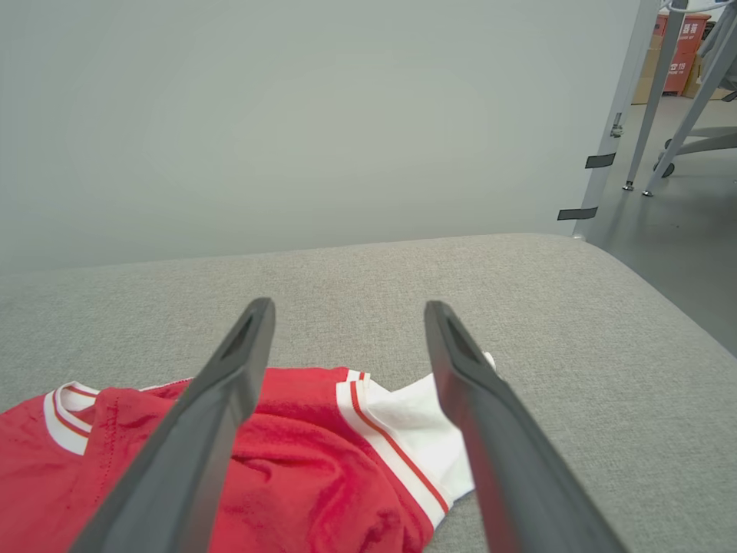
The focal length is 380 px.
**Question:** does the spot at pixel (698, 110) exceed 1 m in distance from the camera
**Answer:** Yes.

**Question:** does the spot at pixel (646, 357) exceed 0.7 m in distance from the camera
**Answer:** No.

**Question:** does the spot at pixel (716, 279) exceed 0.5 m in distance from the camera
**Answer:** Yes.

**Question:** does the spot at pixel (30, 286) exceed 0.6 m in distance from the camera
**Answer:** No.

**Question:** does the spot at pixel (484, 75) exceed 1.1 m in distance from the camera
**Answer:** No.

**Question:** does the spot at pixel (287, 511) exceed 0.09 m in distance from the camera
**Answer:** Yes.

